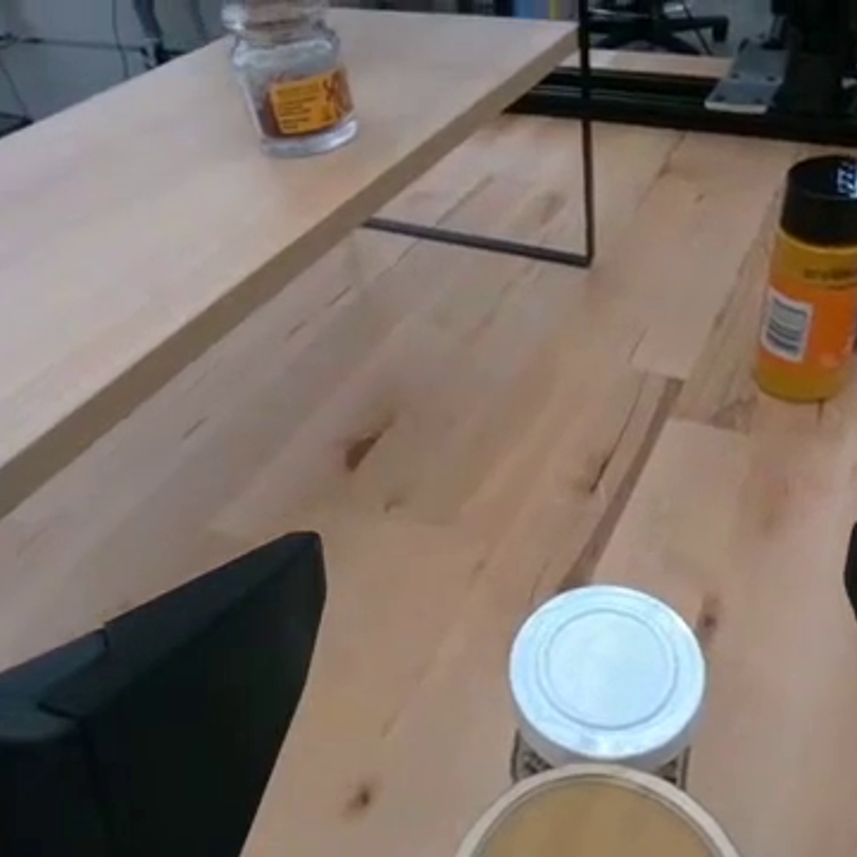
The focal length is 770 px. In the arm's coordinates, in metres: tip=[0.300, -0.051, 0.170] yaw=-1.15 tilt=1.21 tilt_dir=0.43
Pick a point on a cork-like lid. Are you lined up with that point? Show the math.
Cork-like lid: pixel (589, 810)
Going straight down, the gripper lands at: (578, 782)
Error right in the picture ≈ 0.002 m
Error up in the picture ≈ -0.004 m
Picture right, in the arm's axes = (cos(yaw), sin(yaw)) = (cos(-1.15), sin(-1.15)) = (0.408, -0.913)
Picture up, in the arm's axes = (-sin(yaw), cos(yaw)) = (0.913, 0.408)
Move = error right × picture right + error up × picture up = 0.002 × (0.408, -0.913) + (-0.004) × (0.913, 0.408) = (-0.003, -0.003) m
Target = tip + move = (0.300, -0.051) + (-0.003, -0.003) = (0.297, -0.054) m
Length of the move = √((-0.003)² + (-0.003)²) = 0.004 m
Lined up (within 0.02 m)? 0.004 < 0.02, so yes
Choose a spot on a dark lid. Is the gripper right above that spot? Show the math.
Dark lid: pixel (836, 186)
Going straight down, the gripper lands at: (578, 782)
Error right in the picture ≈ 0.125 m
Error up in the picture ≈ 0.248 m
Picture right, in the arm's axes = (cos(yaw), sin(yaw)) = (cos(-1.15), sin(-1.15)) = (0.408, -0.913)
Picture up, in the arm's axes = (-sin(yaw), cos(yaw)) = (0.913, 0.408)
Move = error right × picture right + error up × picture up = 0.125 × (0.408, -0.913) + 0.248 × (0.913, 0.408) = (0.277, -0.013) m
Target = tip + move = (0.300, -0.051) + (0.277, -0.013) = (0.577, -0.064) m
Length of the move = √(0.277² + (-0.013)²) = 0.277 m
Lined up (within 0.02 m)? 0.277 ≥ 0.02, so no
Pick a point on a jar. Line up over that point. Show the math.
Jar: pixel (286, 55)
Going straight down, the gripper lands at: (578, 782)
Error right in the picture ≈ -0.094 m
Error up in the picture ≈ 0.231 m
Picture right, in the arm's axes = (cos(yaw), sin(yaw)) = (cos(-1.15), sin(-1.15)) = (0.408, -0.913)
Picture up, in the arm's axes = (-sin(yaw), cos(yaw)) = (0.913, 0.408)
Move = error right × picture right + error up × picture up = -0.094 × (0.408, -0.913) + 0.231 × (0.913, 0.408) = (0.173, 0.180) m
Target = tip + move = (0.300, -0.051) + (0.173, 0.180) = (0.473, 0.129) m
Length of the move = √(0.173² + 0.180²) = 0.250 m
Lined up before moving (within 0.02 m)? 0.250 ≥ 0.02, so no
